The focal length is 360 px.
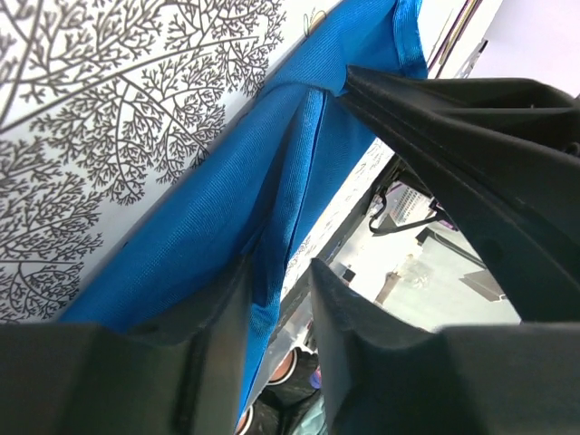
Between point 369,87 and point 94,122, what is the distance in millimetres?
92

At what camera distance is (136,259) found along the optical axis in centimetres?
9.2

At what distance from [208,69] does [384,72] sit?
3.03 inches

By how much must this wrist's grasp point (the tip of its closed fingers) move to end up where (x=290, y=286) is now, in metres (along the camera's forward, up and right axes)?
(0.193, -0.046, 0.009)

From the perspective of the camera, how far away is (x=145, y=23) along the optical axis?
0.064 meters

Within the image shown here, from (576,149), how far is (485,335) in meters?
0.119

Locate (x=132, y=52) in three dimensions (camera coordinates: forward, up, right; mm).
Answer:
(65, 31, -28)

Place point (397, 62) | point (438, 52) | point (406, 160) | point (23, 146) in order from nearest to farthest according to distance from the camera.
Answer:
point (23, 146)
point (406, 160)
point (397, 62)
point (438, 52)

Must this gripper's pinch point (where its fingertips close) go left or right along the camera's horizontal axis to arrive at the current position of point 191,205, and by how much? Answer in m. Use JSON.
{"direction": "left", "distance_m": 0.024}

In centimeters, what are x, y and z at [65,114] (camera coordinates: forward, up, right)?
(6.1, 1.8, -3.8)

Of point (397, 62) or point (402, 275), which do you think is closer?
point (397, 62)

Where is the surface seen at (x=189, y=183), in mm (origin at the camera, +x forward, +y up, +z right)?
(99, 10, -26)

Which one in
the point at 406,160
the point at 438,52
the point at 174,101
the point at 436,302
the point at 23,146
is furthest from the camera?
the point at 436,302

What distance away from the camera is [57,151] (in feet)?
0.208

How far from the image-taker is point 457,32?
1.059ft

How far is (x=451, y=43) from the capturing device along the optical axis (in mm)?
336

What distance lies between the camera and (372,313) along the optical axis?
3.35 inches

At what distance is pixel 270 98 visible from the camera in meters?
0.107

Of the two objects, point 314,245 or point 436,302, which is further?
point 436,302

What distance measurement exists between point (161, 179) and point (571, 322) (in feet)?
0.384

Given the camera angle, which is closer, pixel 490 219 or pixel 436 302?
pixel 490 219

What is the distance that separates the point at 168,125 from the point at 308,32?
6.0cm

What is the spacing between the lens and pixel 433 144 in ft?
0.379

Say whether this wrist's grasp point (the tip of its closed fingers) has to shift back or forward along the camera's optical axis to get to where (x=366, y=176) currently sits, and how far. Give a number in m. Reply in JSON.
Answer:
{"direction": "forward", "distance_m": 0.205}

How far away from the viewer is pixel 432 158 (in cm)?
11.7

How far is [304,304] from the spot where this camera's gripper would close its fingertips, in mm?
383

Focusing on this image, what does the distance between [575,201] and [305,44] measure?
8.7 cm
